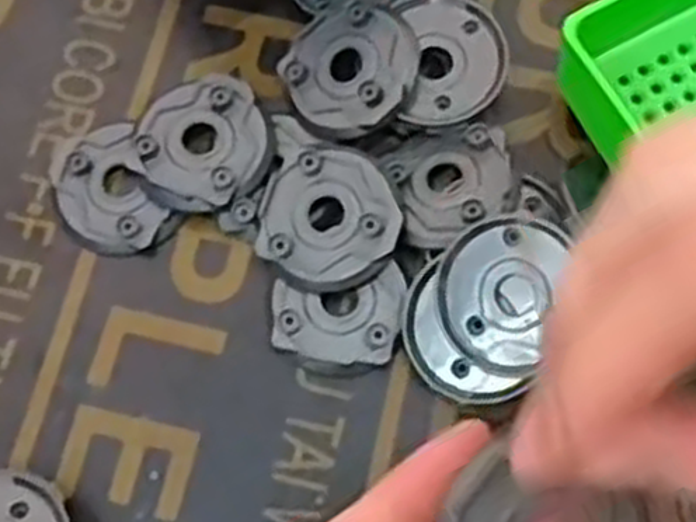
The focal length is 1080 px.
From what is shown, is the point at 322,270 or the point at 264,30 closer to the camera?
the point at 322,270

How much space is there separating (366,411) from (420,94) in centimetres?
9.4

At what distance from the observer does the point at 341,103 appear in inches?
12.53

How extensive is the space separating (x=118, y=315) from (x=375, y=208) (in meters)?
0.08

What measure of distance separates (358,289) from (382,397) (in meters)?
0.03

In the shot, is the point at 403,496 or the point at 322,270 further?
the point at 322,270

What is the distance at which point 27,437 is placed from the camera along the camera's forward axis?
30.4 centimetres

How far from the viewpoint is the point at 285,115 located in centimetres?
32.8

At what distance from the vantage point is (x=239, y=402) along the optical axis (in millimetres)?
305

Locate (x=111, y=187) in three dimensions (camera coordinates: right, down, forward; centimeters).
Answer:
(-7.0, -2.2, 32.2)

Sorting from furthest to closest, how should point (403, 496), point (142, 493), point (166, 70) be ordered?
point (166, 70) → point (142, 493) → point (403, 496)

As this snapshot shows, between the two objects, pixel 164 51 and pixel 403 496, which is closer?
pixel 403 496

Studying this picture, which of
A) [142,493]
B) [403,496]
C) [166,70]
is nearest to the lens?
[403,496]

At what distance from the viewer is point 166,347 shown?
0.31 m

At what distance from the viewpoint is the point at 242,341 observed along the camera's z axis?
311mm

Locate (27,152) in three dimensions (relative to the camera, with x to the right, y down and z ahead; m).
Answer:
(-0.098, -0.033, 0.332)

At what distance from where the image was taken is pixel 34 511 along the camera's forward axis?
0.28 metres

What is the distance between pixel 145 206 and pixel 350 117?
0.217ft

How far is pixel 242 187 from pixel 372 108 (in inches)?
1.74

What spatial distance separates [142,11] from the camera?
347 millimetres

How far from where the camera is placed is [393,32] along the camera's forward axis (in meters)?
0.32

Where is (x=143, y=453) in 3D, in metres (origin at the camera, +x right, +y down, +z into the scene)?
(-0.057, 0.054, 0.302)
